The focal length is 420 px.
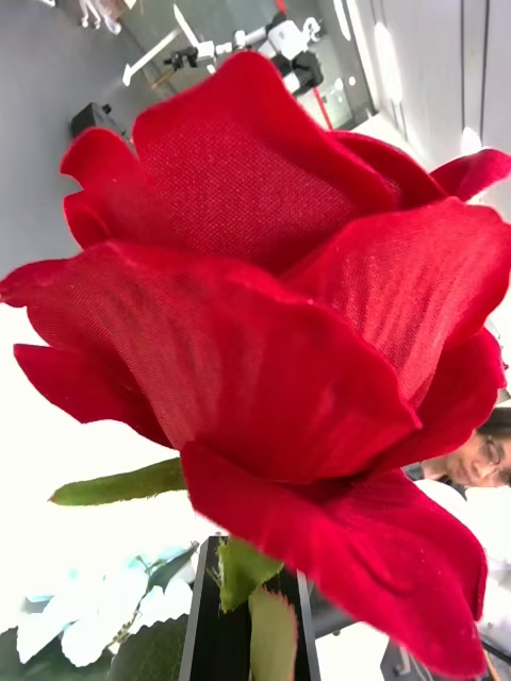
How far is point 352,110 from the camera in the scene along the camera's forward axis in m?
5.68

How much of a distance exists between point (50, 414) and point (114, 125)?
280.6 centimetres

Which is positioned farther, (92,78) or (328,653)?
(92,78)

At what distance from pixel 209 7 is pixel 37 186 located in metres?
3.46

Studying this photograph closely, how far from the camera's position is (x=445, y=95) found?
4.52 meters

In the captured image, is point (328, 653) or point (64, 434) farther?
point (328, 653)

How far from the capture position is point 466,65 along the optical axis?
3922mm

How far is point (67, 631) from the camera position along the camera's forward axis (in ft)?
0.95

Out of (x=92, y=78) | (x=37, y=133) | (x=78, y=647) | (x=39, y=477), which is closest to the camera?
(x=78, y=647)

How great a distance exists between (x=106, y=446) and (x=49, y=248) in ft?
5.39

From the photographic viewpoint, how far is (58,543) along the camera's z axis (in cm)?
37.1

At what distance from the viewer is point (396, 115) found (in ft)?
19.15

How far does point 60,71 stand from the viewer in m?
2.79

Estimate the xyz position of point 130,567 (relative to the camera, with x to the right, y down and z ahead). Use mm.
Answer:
(-95, 176, 321)

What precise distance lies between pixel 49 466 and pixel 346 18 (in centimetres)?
625.2

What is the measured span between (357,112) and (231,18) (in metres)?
2.24

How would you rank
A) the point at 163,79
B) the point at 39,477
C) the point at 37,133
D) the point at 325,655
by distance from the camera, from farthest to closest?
the point at 163,79 → the point at 37,133 → the point at 325,655 → the point at 39,477

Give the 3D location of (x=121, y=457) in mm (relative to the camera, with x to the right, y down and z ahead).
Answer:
(-156, 139, 496)

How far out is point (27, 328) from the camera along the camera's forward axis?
46.3 centimetres

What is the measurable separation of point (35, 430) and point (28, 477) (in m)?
0.05

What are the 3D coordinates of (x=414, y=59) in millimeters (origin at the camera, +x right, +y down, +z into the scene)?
(1801, -3152, 4607)

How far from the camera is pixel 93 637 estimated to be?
0.942 feet

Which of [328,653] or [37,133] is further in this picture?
[37,133]
